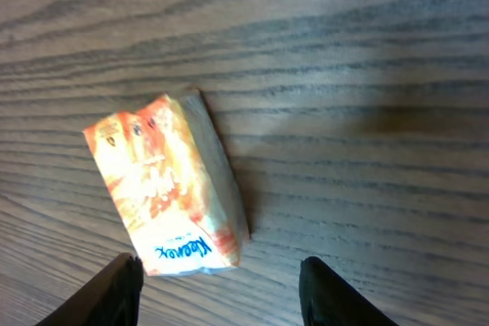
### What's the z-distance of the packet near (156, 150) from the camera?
It's roughly 0.130 m from the lens.

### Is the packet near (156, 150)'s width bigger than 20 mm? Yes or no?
Yes

